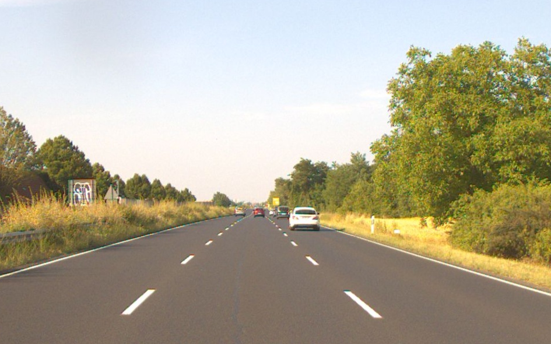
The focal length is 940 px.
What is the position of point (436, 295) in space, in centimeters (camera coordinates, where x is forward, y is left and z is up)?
(1595, -273, -201)

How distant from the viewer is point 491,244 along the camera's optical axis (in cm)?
3149

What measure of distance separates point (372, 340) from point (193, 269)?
11.6 meters

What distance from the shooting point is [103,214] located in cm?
4315

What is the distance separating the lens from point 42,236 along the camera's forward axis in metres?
31.1

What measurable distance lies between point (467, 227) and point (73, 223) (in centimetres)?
1439

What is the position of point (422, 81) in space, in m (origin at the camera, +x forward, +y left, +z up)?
(42.77, -6.63, 3.91)

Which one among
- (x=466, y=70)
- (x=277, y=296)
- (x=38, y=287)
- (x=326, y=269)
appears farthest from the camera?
(x=466, y=70)

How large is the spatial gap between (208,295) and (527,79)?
31.1m

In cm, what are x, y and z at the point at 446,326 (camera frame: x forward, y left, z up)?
(1194, -218, -188)

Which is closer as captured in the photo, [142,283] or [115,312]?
[115,312]

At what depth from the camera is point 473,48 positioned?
1700 inches

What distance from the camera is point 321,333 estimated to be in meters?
11.2

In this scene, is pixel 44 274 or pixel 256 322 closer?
pixel 256 322

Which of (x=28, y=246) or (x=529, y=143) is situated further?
(x=529, y=143)

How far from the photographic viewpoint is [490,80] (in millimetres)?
43283

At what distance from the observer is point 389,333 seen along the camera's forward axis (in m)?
11.3

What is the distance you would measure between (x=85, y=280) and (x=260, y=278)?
3.55m

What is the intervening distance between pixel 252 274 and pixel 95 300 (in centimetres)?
593

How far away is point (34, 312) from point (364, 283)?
7.57 meters

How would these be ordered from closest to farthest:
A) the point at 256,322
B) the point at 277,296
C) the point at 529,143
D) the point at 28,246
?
the point at 256,322 → the point at 277,296 → the point at 28,246 → the point at 529,143

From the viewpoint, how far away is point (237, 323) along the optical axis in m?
12.0

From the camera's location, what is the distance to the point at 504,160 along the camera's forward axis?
41.1 m
